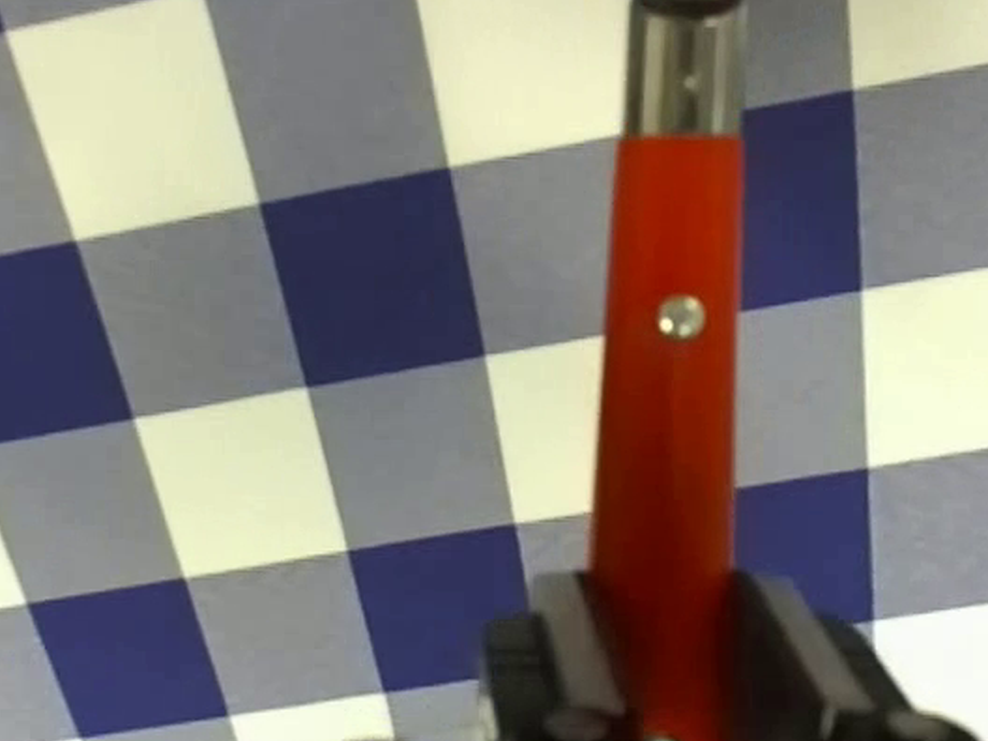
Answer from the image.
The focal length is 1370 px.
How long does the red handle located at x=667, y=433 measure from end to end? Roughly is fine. 7 centimeters
